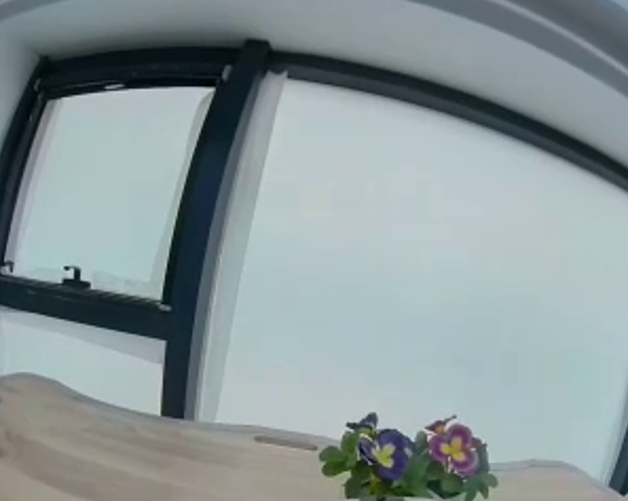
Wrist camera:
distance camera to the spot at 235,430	21.2 inches
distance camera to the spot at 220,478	14.3 inches
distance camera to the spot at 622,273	34.7 inches
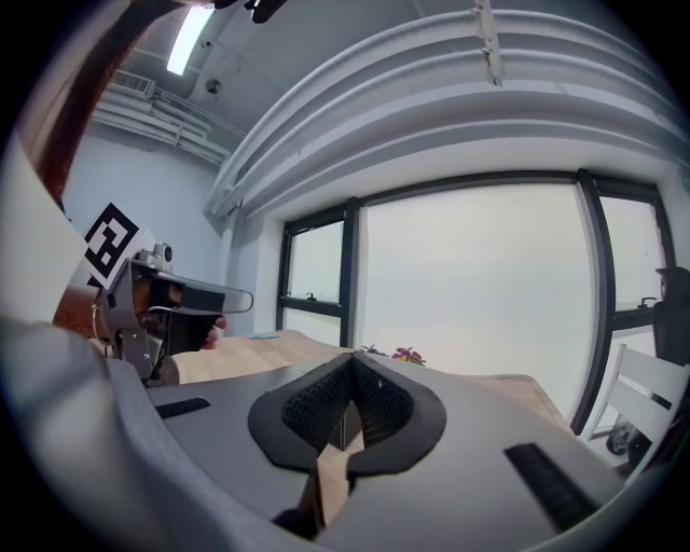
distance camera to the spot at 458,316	32.3 inches
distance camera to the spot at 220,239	73.7 inches
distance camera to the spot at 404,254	41.3 inches
